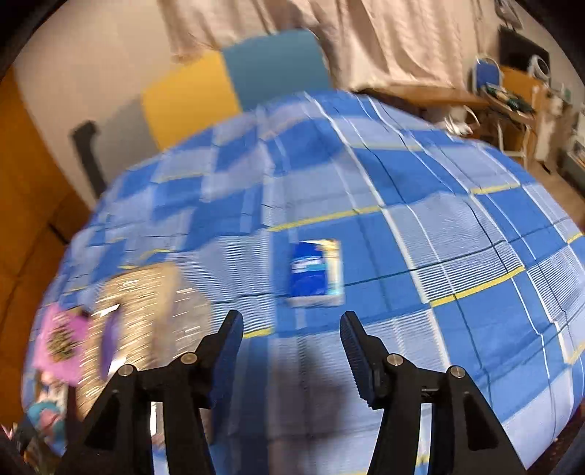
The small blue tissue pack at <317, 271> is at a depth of 0.234 meters.
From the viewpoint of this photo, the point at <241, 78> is 0.645 meters away.
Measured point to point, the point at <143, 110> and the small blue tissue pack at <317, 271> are 0.995 meters apart.
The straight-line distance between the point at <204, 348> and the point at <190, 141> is 0.799 meters.
